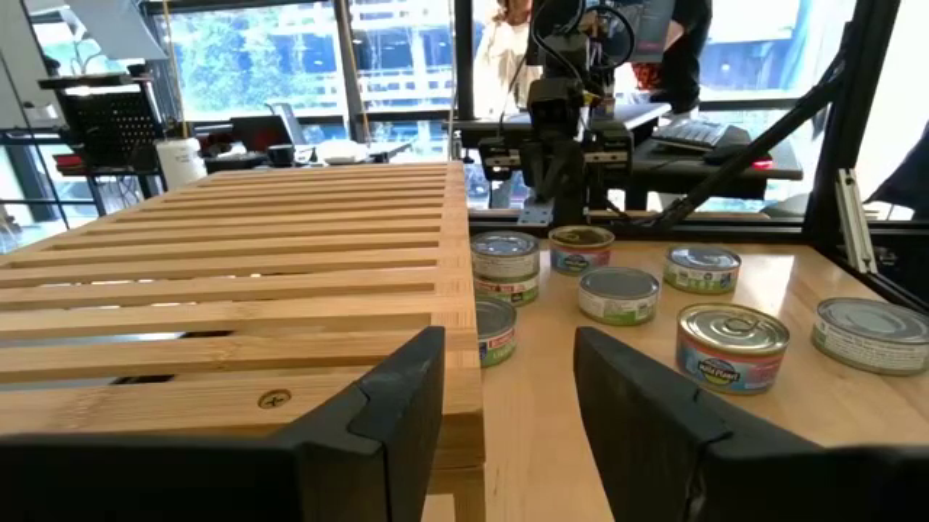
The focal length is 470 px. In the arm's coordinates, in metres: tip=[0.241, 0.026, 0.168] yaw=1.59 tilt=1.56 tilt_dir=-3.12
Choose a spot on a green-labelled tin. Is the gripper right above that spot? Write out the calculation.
Green-labelled tin: pixel (617, 290)
Going straight down, the gripper lands: below the picture
Error right in the picture: about 0.136 m
Error up in the picture: about 0.351 m
Picture right, in the arm's axes = (cos(yaw), sin(yaw)) = (cos(1.59), sin(1.59)) = (-0.019, 1.000)
Picture up, in the arm's axes = (-sin(yaw), cos(yaw)) = (-1.000, -0.019)
Move = error right * picture right + error up * picture up = 0.136 * (-0.019, 1.000) + 0.351 * (-1.000, -0.019) = (-0.354, 0.129) m
Goal = tip + move = (0.241, 0.026) + (-0.354, 0.129) = (-0.113, 0.155) m
Length of the move = sqrt((-0.354)^2 + 0.129^2) = 0.377 m
Lined up (within 0.02 m)? 0.377 >= 0.02, so no
